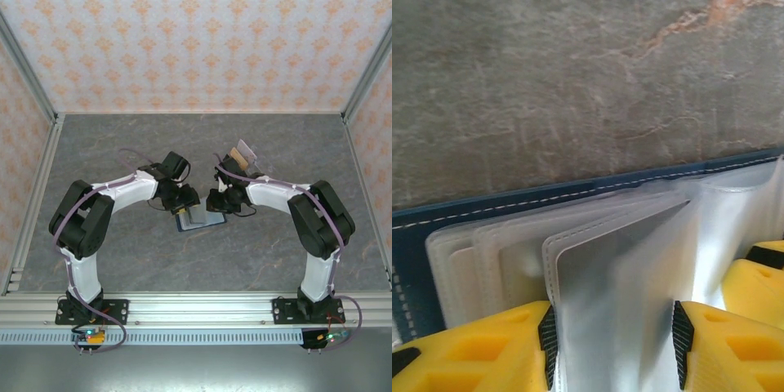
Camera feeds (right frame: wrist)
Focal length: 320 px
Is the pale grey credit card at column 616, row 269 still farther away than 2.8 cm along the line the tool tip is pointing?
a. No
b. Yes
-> a.
